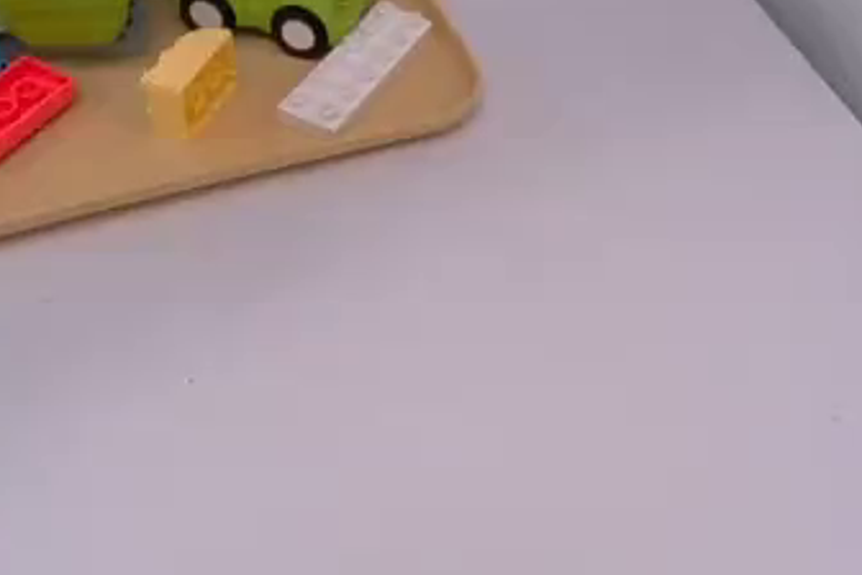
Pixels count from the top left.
After a quarter turn to the right, which edge would the yellow block at (191, 78) be closer to, the top or bottom?
Answer: Top.
Where would you grab the yellow block at (191, 78), its left or right side, to pull it out toward the nearest side edge of the image?
Answer: Left.
